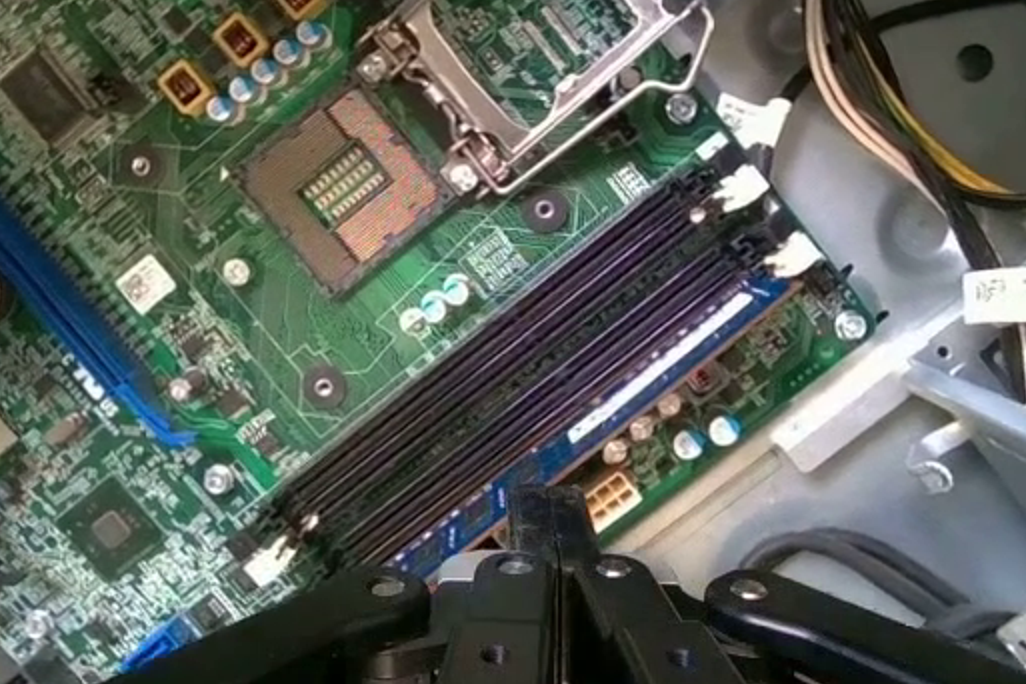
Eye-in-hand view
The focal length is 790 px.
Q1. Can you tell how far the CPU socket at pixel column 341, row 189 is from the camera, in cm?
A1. I'd say 20.6 centimeters.

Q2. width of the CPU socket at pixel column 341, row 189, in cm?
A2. I'd estimate 4.0 centimeters.

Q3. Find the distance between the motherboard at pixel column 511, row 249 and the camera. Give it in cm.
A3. Somewhere near 20.7 centimeters.

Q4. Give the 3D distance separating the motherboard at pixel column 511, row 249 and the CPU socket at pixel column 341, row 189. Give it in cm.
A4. Straight line: 4.7 centimeters.

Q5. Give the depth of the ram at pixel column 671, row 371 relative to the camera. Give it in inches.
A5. Estimated at 7.1 inches.

